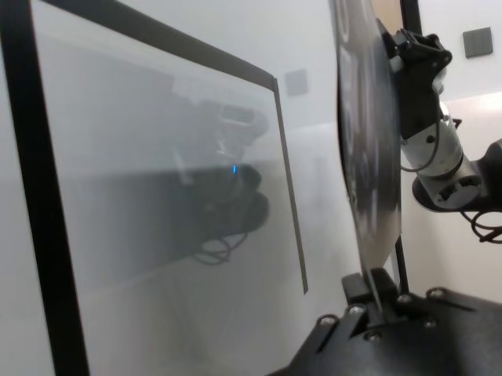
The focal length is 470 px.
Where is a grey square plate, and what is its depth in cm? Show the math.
Pixel: (478, 41)
Edge pixels: (476, 29), (480, 56)
Span in the image = √((480 - 476)² + (56 - 29)²) = 27 px
Physical span ≈ 9.2 cm
Distance from the camera = focal length × physical span / span in the image = 470 × 9.2 / 27 = 160.1 cm
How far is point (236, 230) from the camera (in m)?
0.325
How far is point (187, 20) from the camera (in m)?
0.291
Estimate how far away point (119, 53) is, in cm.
22.1
